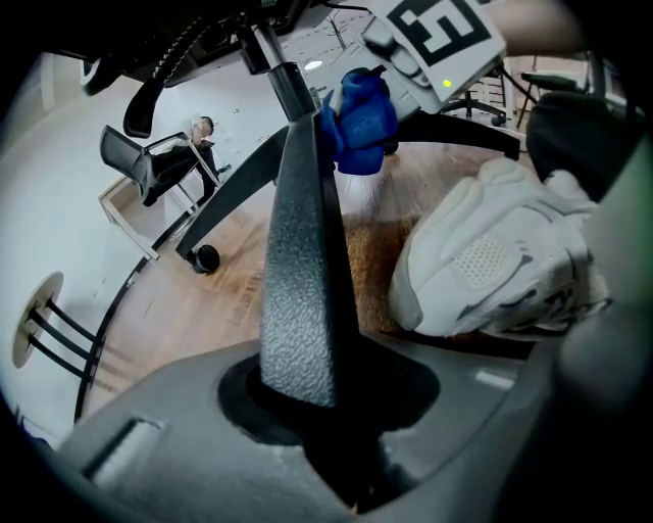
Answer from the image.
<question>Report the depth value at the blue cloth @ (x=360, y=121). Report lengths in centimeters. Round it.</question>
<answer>12 centimeters.</answer>
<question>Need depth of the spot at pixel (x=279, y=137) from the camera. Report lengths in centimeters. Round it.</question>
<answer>18 centimeters.</answer>
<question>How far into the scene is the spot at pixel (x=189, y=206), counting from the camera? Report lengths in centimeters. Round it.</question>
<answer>176 centimeters.</answer>
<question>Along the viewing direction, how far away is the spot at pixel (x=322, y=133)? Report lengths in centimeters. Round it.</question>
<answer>14 centimeters.</answer>
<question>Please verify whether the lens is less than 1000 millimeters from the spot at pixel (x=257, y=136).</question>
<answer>No.</answer>
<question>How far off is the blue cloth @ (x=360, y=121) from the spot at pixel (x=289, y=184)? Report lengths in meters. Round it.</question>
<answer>0.10 meters.</answer>
